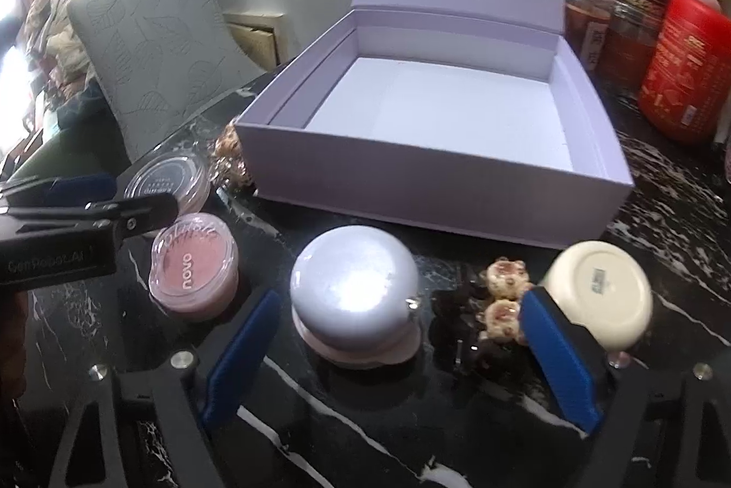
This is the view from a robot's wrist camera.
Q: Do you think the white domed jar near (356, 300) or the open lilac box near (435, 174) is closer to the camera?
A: the white domed jar
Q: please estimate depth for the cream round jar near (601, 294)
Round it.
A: 0.11 meters
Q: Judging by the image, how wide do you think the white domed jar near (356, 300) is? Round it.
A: 0.05 meters
